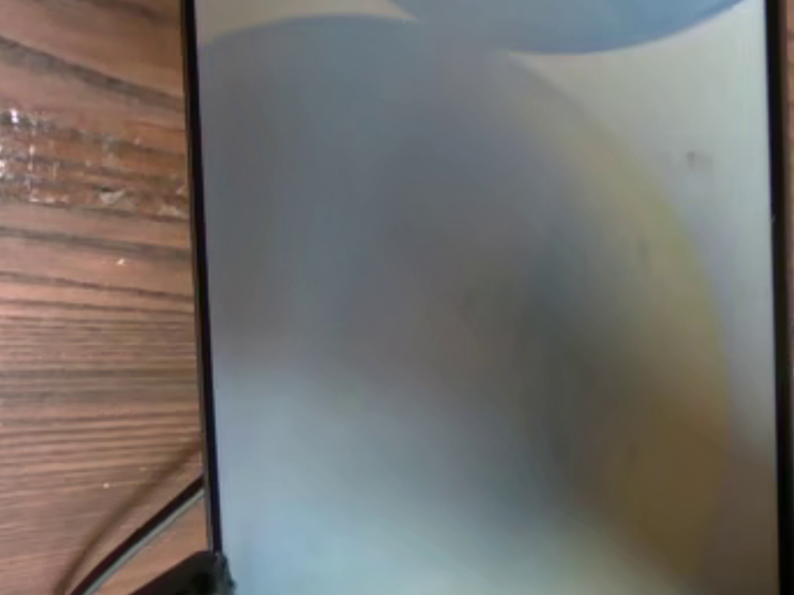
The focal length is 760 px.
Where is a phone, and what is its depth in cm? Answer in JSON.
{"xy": [487, 72], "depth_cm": 8.1}
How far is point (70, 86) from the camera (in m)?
0.11
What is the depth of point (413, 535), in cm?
9.0
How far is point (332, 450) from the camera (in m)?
0.09
